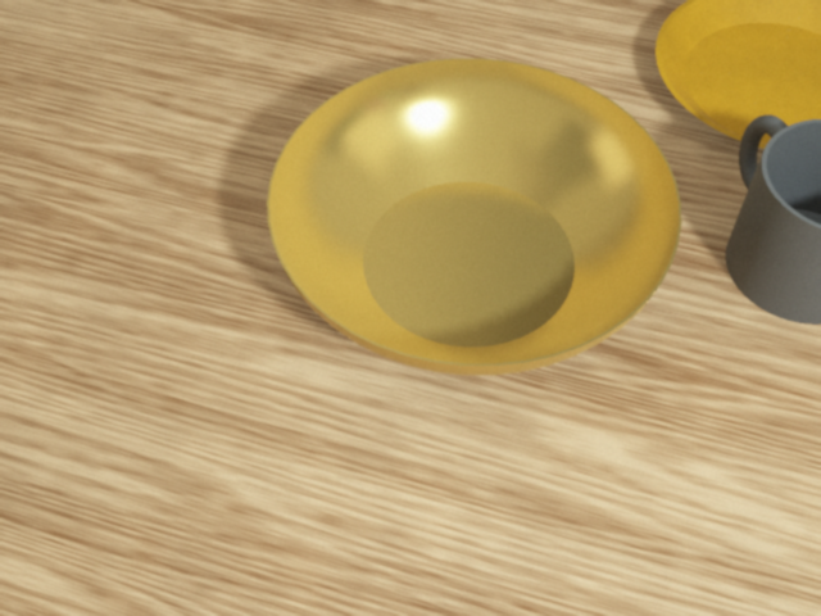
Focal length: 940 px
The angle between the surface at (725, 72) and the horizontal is 0 degrees.
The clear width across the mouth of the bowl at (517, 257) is 20.5 cm.
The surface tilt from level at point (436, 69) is 78 degrees.
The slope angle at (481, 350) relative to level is 34 degrees.
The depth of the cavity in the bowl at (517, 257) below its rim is 5.3 cm.
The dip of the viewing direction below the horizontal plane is 54 degrees.
